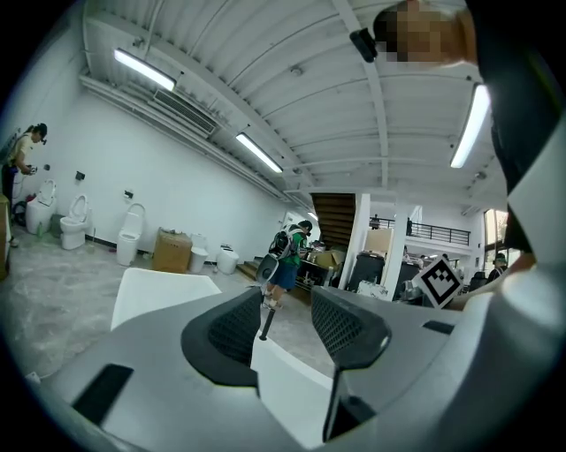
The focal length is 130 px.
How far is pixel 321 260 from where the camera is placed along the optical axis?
8.913 ft

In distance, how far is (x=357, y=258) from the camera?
2594mm

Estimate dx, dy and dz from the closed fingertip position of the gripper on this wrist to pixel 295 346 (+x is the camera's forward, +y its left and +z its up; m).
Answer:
(1.086, -0.099, -1.355)

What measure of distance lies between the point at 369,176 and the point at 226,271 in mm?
3873

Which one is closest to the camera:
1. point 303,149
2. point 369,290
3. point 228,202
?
point 369,290

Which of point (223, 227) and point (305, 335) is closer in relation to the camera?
point (305, 335)

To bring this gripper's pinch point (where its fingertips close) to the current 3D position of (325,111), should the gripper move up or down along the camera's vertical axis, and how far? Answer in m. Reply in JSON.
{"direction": "up", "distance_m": 1.588}

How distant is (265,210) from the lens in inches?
175.02

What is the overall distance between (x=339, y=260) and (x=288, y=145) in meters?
2.566

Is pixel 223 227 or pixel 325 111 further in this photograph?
pixel 223 227

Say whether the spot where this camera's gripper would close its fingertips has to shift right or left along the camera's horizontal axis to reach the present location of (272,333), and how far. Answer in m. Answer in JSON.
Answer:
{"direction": "left", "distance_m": 0.174}

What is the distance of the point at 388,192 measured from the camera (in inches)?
93.43

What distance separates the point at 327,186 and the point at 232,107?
257.8 cm

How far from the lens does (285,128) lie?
77.34 inches

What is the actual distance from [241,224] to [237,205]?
0.583 meters

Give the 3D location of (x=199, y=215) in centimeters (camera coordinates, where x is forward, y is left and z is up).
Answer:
(279.1, 203.7, 18.5)

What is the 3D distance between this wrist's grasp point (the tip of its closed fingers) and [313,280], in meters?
3.072

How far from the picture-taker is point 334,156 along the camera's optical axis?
7.613 ft

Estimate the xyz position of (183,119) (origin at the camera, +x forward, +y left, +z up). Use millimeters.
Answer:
(1666, 1860, 1890)

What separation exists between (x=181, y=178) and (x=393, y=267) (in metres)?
4.531

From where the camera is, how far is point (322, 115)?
1.529 metres

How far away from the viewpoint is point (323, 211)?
4.176 m

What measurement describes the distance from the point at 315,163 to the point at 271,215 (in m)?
2.707

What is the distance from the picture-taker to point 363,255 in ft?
8.334

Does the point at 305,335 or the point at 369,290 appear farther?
the point at 369,290

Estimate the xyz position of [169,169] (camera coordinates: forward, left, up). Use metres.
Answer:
(2.114, 2.426, 1.137)

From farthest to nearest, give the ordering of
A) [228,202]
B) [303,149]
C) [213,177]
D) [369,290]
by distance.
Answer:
[228,202], [213,177], [303,149], [369,290]
